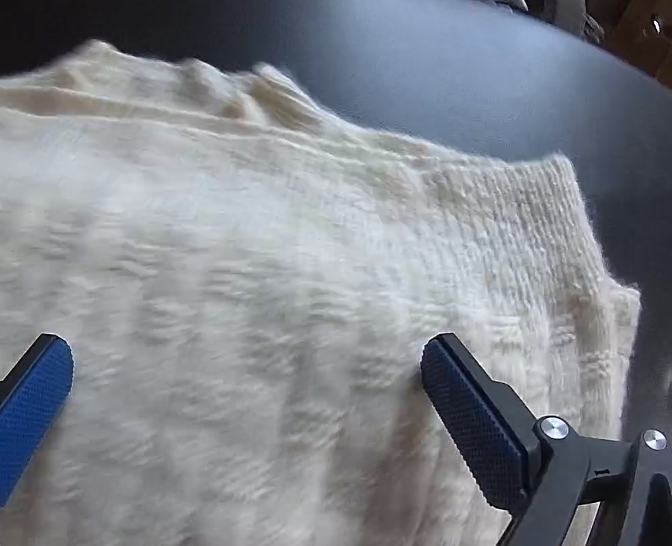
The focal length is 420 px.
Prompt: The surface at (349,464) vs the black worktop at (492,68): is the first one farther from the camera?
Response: No

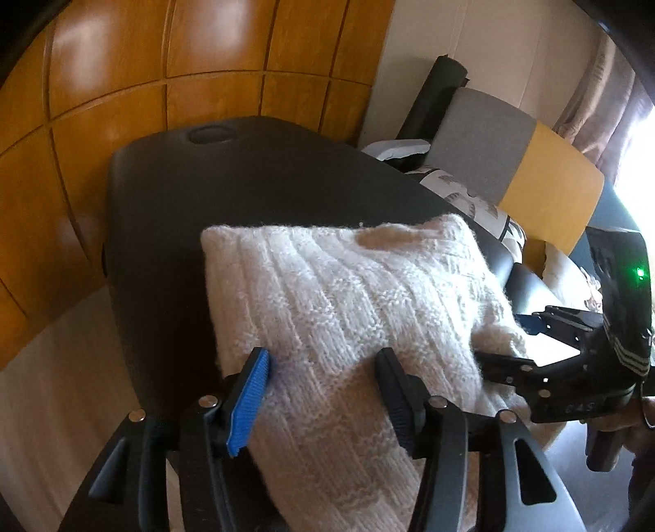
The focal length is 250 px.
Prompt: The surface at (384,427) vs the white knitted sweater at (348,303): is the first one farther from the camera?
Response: No

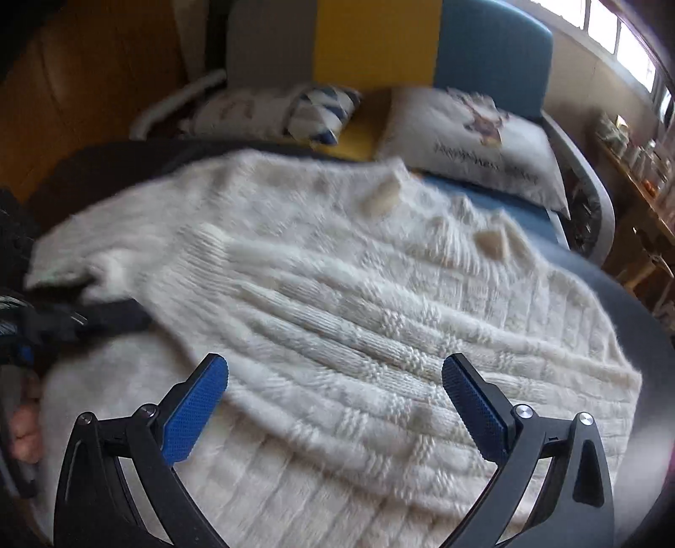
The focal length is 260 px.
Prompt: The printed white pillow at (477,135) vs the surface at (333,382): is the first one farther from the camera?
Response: Yes

